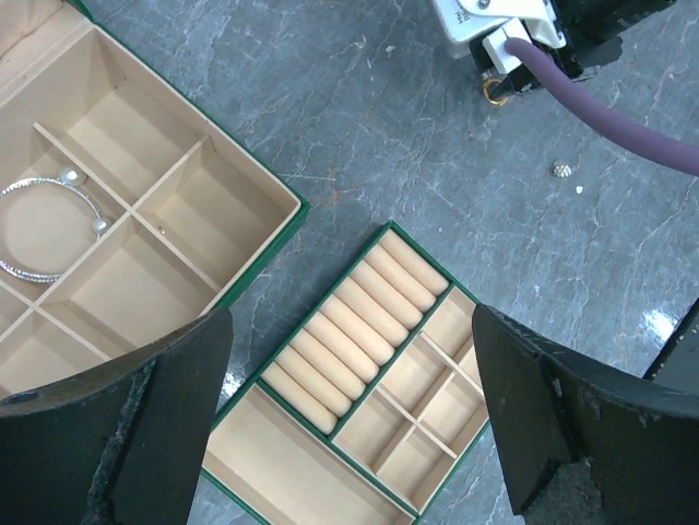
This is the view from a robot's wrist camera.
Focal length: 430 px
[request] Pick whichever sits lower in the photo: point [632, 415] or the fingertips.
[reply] Point [632, 415].
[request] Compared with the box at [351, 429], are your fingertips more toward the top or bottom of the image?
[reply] Top.
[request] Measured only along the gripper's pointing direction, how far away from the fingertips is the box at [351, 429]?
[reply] About 1.0 inches.
